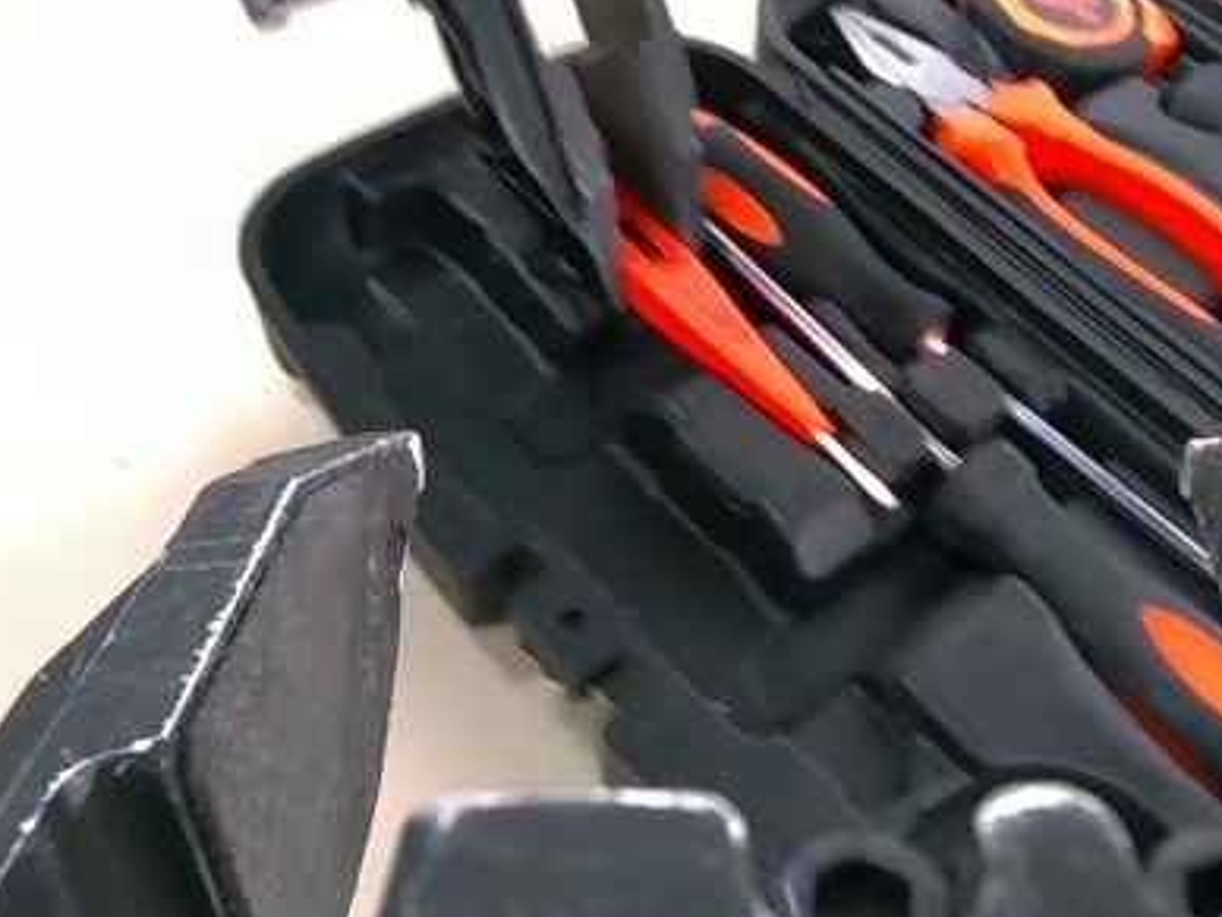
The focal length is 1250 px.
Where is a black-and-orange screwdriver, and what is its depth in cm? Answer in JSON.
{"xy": [672, 294], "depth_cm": 26.4}
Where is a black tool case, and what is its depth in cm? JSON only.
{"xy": [792, 657], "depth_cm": 23.1}
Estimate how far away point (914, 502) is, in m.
0.253
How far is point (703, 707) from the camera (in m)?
0.209
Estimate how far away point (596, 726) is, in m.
0.232
